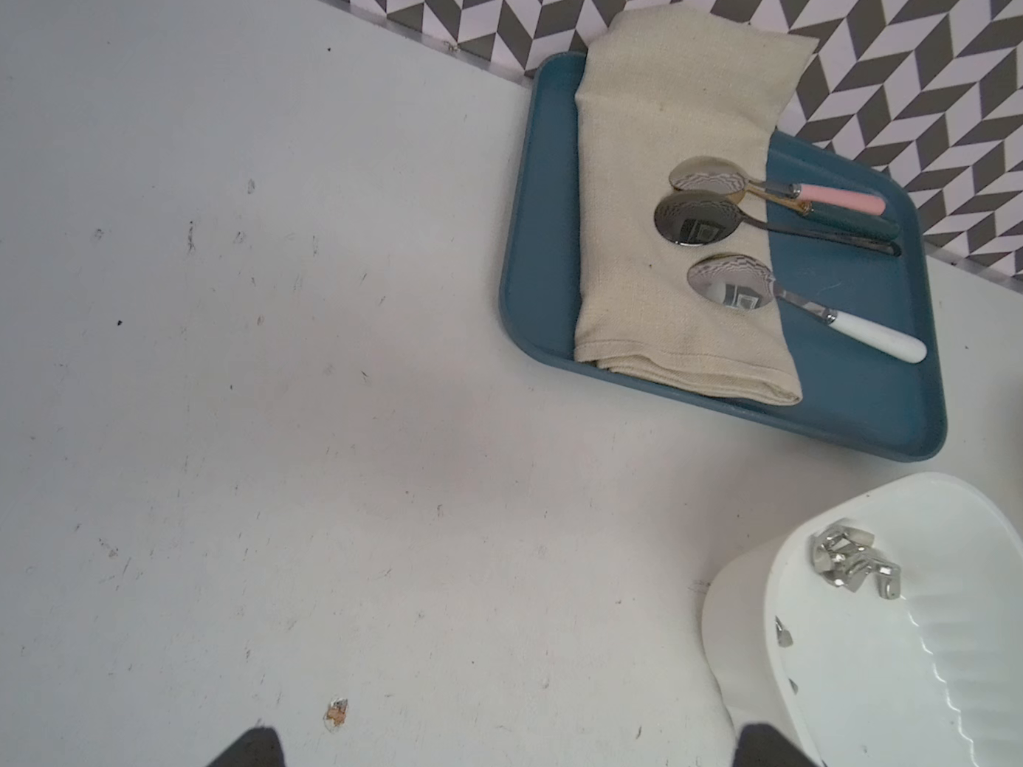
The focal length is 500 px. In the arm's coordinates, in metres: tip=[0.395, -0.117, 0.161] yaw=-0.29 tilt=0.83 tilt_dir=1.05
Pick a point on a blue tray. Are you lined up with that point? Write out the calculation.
Blue tray: at (873, 399)
Where the gripper would land if it went straight down: (389, 664)
Offset right in the image ≈ 0.321 m
Offset up in the image ≈ 0.153 m
Image right, in the arm's axes = (cos(yaw), sin(yaw)) = (cos(-0.29), sin(-0.29)) = (0.958, -0.286)
Image up, in the arm's axes = (-sin(yaw), cos(yaw)) = (0.286, 0.958)
Move = offset right × image right + offset up × image up = 0.321 × (0.958, -0.286) + 0.153 × (0.286, 0.958) = (0.351, 0.055) m
Target = tip + move = (0.395, -0.117) + (0.351, 0.055) = (0.746, -0.062) m
Distance to move = √(0.351² + 0.055²) = 0.355 m
Lined up (within 0.02 m)? 0.355 ≥ 0.02, so no
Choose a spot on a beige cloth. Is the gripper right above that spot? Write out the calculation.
Beige cloth: at (691, 80)
Where the gripper would land if it went straight down: (389, 664)
Offset right in the image ≈ 0.176 m
Offset up in the image ≈ 0.335 m
Image right, in the arm's axes = (cos(yaw), sin(yaw)) = (cos(-0.29), sin(-0.29)) = (0.958, -0.286)
Image up, in the arm's axes = (-sin(yaw), cos(yaw)) = (0.286, 0.958)
Move = offset right × image right + offset up × image up = 0.176 × (0.958, -0.286) + 0.335 × (0.286, 0.958) = (0.264, 0.271) m
Target = tip + move = (0.395, -0.117) + (0.264, 0.271) = (0.659, 0.154) m
Distance to move = √(0.264² + 0.271²) = 0.378 m
Lined up (within 0.02 m)? 0.378 ≥ 0.02, so no
